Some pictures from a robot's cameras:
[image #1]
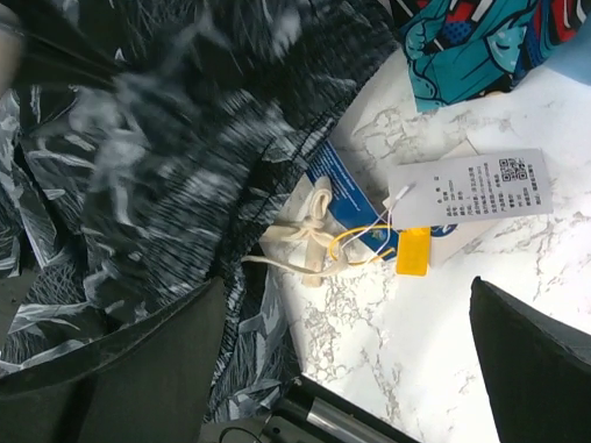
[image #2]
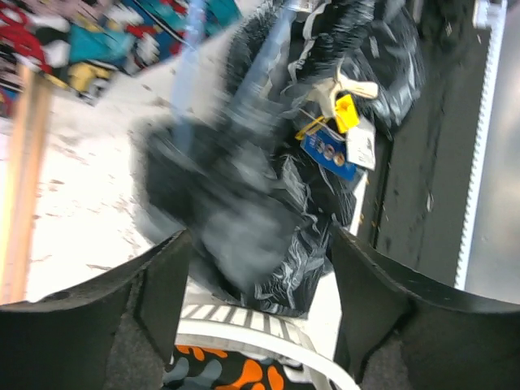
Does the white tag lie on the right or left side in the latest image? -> Right
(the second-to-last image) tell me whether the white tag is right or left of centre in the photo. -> Right
